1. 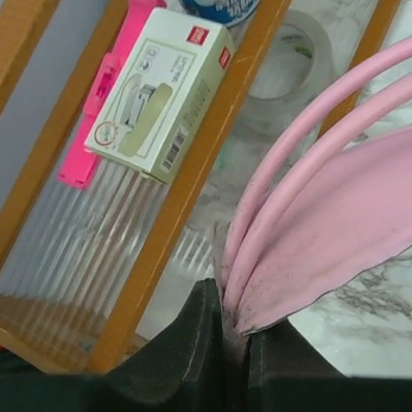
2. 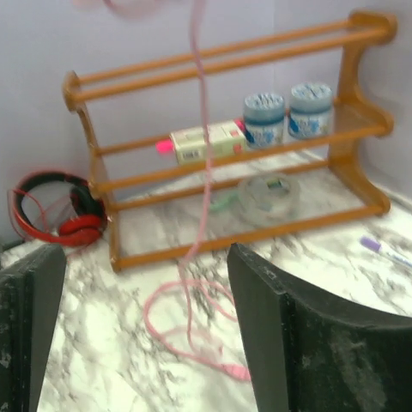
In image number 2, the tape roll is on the right.
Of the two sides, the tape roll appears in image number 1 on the right.
